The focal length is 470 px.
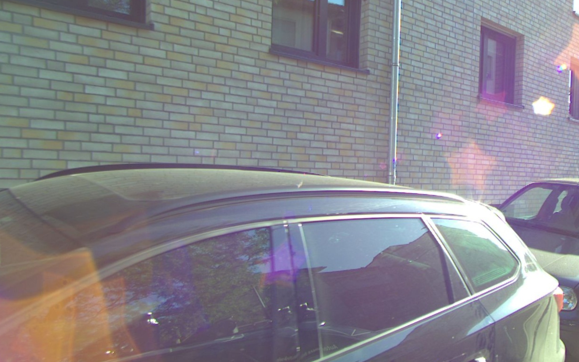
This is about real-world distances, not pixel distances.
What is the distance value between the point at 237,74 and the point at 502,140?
4.95 metres

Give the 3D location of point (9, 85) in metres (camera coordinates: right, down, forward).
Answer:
(-2.20, -0.73, 4.00)

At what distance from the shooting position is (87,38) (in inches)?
169

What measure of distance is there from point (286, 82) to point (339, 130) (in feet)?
2.95

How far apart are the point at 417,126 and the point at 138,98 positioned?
12.3 ft

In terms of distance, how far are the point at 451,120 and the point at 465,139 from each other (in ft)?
1.57

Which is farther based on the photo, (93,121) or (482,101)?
(482,101)

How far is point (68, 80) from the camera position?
166 inches

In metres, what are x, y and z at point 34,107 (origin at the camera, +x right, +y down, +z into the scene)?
(-2.08, -0.58, 4.12)

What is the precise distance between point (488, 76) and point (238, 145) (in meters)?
4.97

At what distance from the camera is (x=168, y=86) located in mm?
4655

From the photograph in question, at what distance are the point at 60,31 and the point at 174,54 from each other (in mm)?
952

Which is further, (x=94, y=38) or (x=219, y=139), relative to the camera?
(x=219, y=139)

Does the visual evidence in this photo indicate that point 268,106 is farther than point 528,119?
No

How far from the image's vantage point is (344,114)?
5.75 meters

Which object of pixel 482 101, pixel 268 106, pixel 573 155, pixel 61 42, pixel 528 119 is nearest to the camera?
pixel 61 42

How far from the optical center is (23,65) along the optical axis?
4.05m

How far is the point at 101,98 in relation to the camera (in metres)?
4.35

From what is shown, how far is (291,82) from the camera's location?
5351 mm

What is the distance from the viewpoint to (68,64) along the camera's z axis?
13.8 feet

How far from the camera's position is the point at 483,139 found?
7.33 m

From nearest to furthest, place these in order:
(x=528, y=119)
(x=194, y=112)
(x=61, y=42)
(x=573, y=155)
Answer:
(x=61, y=42) → (x=194, y=112) → (x=528, y=119) → (x=573, y=155)

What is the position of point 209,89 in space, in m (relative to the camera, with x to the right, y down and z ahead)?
(-0.79, -0.89, 4.85)
